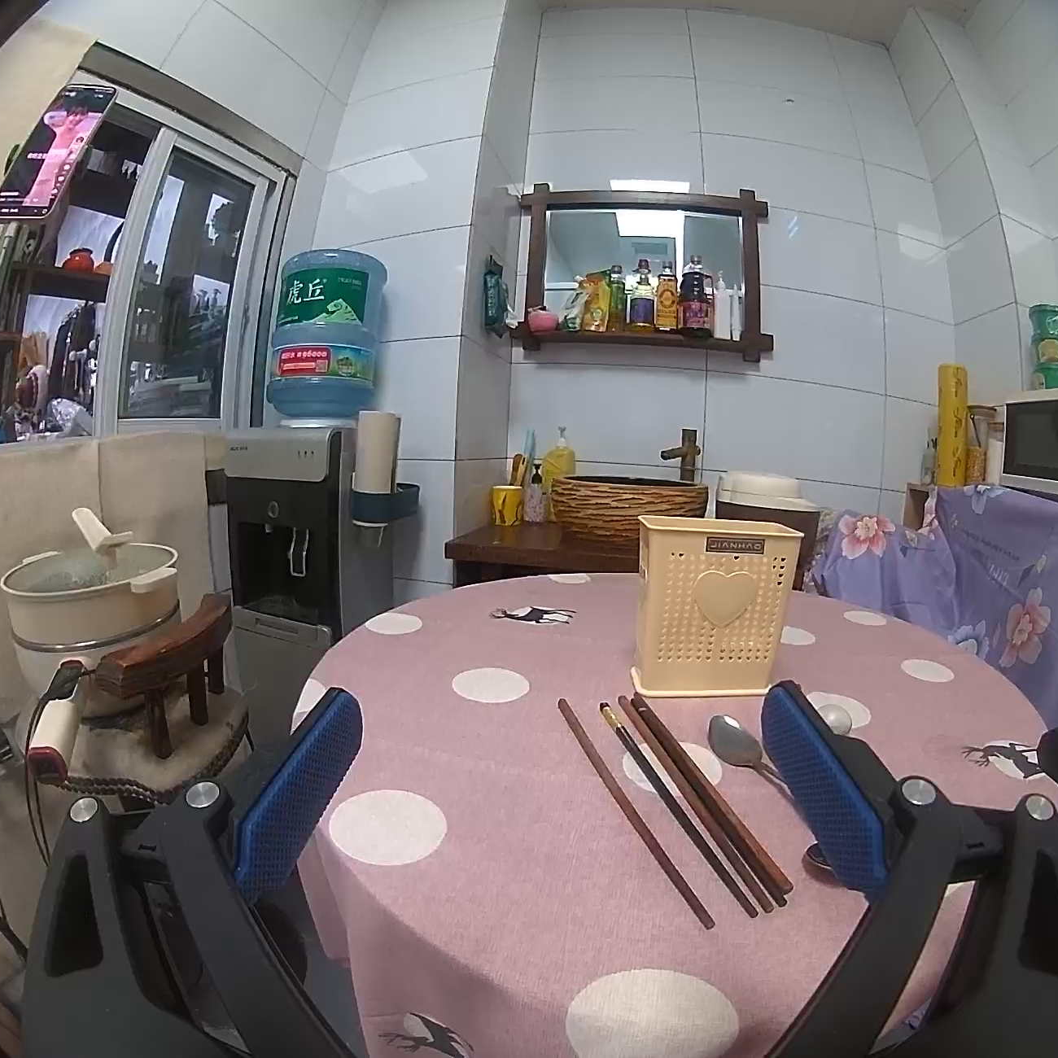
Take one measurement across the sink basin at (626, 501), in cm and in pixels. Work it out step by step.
Physical span ≈ 14.7 cm
Opposite edges: (625, 545), (630, 477)
Apparent span = √((630 - 625)² + (545 - 477)²) = 68 px
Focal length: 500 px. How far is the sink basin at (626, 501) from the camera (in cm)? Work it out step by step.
Distance from the camera = focal length · physical span / apparent span = 500 · 14.7 / 68 = 108.1 cm
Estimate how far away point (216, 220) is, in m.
0.805
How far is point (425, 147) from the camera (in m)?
0.993
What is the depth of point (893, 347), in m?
1.231
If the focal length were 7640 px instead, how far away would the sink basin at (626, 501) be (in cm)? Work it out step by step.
Distance from the camera = focal length · physical span / apparent span = 7640 · 14.7 / 68 = 1651.6 cm
